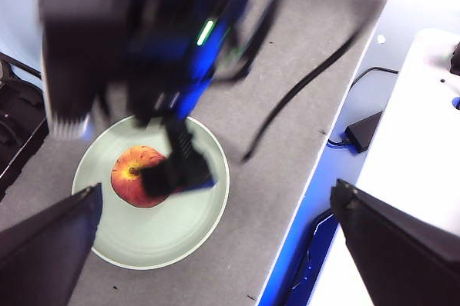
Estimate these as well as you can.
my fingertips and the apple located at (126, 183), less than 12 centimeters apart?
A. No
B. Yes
A.
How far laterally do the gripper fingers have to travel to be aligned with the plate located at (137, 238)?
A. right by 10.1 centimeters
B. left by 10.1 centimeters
B.
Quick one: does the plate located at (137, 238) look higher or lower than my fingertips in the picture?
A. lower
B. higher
A.
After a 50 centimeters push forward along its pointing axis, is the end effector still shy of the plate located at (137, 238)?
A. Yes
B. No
B.
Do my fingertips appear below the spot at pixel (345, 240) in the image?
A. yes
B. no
B.
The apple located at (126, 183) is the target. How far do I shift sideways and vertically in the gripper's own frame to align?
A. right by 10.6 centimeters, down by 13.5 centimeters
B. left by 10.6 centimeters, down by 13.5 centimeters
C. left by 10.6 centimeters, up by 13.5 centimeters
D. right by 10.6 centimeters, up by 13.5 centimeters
B.
